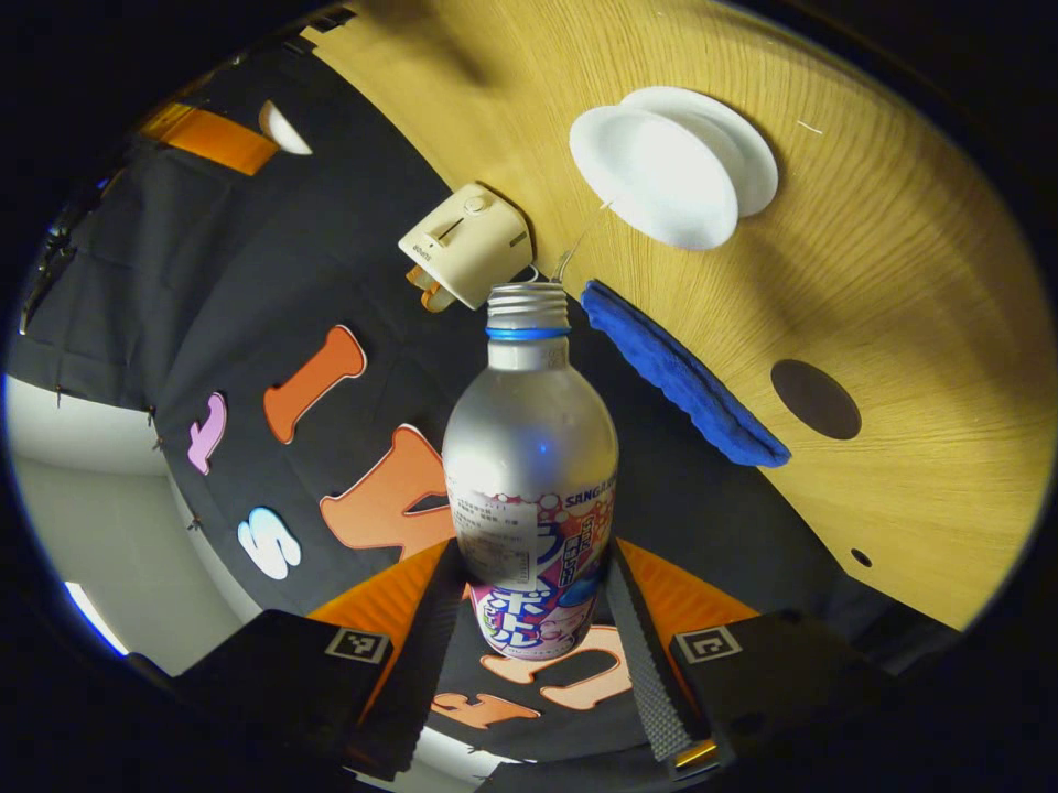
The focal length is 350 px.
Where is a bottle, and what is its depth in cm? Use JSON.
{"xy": [530, 433], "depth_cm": 9.3}
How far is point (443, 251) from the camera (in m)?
0.415
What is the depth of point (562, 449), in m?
0.093
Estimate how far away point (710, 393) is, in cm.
35.2
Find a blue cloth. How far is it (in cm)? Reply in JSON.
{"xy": [647, 345], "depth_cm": 40.8}
